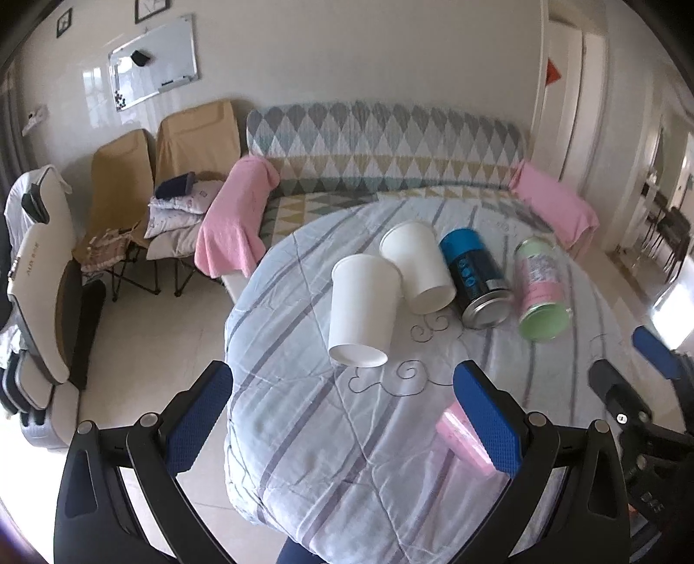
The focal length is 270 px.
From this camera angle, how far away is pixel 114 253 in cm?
100.1

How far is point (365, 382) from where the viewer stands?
0.234 metres

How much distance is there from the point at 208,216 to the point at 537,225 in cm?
142.9

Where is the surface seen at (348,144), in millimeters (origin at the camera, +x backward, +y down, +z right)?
(-1160, -682, 38)

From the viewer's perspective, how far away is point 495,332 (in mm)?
266

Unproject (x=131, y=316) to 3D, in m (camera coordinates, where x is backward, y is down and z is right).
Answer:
(-1.190, 0.174, -1.208)

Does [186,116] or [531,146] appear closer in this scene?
[186,116]

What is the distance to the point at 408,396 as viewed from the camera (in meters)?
0.221

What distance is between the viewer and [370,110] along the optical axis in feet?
3.694

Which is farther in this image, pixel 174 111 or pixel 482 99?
pixel 482 99

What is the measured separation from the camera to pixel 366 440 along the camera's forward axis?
19.4 cm

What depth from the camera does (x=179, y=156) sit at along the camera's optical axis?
3.754 feet

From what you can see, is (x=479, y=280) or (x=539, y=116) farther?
(x=539, y=116)

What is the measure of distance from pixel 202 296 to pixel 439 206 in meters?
1.263

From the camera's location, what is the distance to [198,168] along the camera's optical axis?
3.939 ft

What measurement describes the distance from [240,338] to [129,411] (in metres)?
1.122

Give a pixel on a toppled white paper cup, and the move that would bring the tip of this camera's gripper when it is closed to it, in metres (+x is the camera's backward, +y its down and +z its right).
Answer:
[363,315], offset (-0.092, -0.010, 0.020)

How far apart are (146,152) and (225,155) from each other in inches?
20.97
